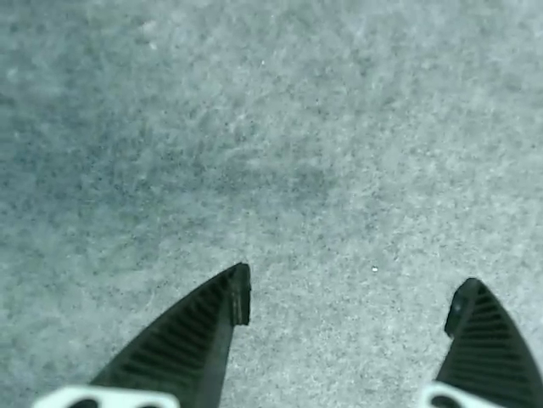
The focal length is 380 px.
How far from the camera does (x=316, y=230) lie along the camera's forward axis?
16.9 centimetres

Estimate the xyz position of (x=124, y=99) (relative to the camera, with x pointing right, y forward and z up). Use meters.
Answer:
(-0.064, 0.156, 0.043)

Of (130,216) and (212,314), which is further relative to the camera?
(130,216)

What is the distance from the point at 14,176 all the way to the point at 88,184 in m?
0.03

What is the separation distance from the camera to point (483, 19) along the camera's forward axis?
15.7cm

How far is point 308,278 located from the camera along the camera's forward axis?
0.17 m

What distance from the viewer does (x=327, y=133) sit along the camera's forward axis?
161 millimetres

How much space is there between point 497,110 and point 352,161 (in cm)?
6.5

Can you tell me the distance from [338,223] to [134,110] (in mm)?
98

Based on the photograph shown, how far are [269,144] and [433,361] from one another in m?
0.13

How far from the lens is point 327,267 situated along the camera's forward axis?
17.3 cm

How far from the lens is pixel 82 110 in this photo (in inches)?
6.15

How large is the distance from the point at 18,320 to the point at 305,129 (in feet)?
0.50

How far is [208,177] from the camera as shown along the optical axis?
163mm

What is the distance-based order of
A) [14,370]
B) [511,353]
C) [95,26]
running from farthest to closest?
[14,370]
[95,26]
[511,353]

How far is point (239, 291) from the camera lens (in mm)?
113

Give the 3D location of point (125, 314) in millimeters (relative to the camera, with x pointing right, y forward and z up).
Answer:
(-70, 172, -49)

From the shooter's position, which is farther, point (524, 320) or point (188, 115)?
point (524, 320)

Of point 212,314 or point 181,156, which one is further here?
point 181,156

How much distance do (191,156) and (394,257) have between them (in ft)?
0.33

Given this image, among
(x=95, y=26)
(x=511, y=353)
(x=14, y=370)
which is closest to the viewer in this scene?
(x=511, y=353)

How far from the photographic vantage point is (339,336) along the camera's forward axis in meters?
0.18

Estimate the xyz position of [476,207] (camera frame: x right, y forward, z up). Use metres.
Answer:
(0.087, 0.170, -0.001)
